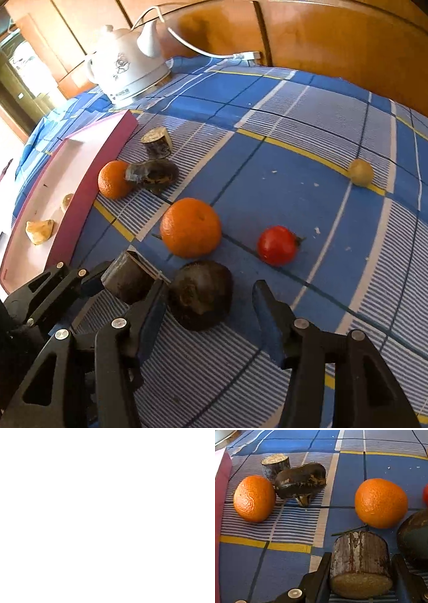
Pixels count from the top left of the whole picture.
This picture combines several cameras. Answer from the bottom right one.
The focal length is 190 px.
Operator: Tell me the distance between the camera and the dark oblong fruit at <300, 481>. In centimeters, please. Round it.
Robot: 15 centimeters
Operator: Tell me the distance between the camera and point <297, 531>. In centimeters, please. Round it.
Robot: 15 centimeters
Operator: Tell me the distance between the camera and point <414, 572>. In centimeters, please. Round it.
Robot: 11 centimeters
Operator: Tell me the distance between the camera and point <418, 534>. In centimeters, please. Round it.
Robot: 9 centimeters
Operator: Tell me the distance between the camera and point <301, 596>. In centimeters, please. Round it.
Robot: 8 centimeters
